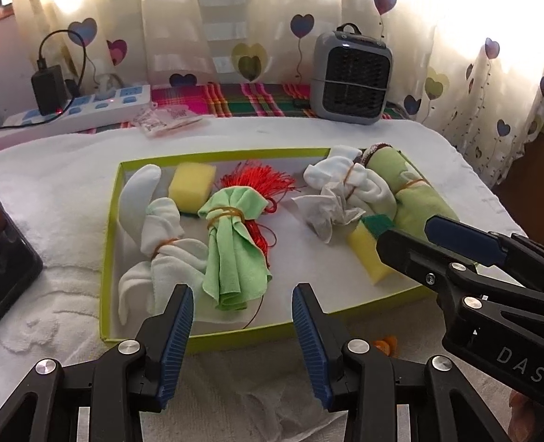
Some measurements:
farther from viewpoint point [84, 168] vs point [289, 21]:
point [289, 21]
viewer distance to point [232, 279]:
15 centimetres
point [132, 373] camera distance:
7 centimetres
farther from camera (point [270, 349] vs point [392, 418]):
point [270, 349]
